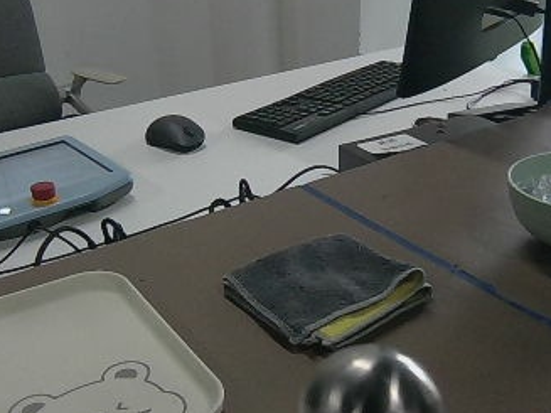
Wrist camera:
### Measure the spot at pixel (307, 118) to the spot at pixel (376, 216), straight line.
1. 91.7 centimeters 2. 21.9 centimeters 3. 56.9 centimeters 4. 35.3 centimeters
3

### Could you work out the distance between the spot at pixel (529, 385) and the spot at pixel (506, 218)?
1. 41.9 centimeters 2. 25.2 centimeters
2

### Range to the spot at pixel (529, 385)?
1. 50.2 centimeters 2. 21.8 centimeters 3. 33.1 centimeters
1

